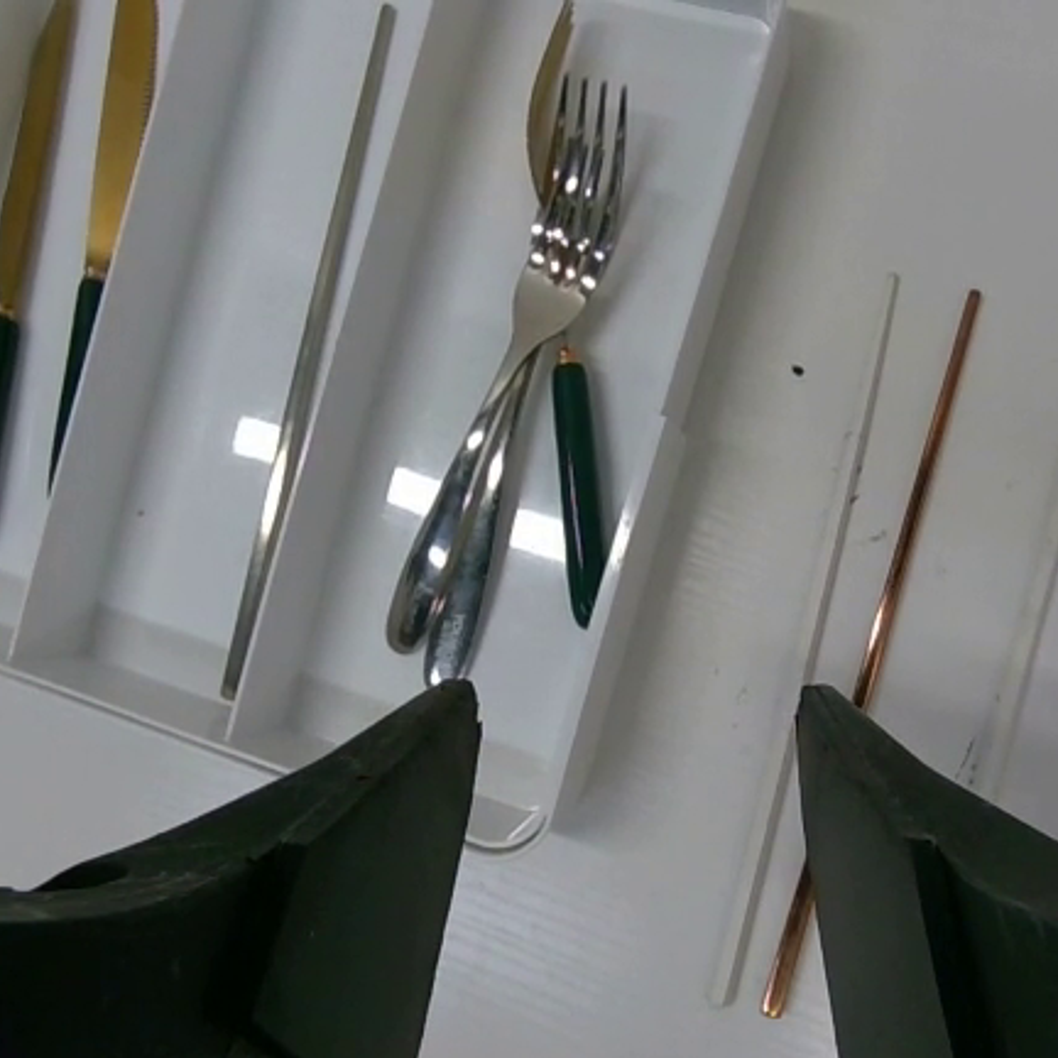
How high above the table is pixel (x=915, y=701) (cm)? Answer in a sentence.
Relative to the table, the height of pixel (x=915, y=701) is 0.0 cm.
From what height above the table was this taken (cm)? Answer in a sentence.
The lens's height over the table is 29.9 cm.
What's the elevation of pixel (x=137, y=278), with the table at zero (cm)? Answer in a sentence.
Relative to the table, the height of pixel (x=137, y=278) is 2.0 cm.
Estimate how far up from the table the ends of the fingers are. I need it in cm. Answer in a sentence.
The fingertips are 15.3 cm off the table.
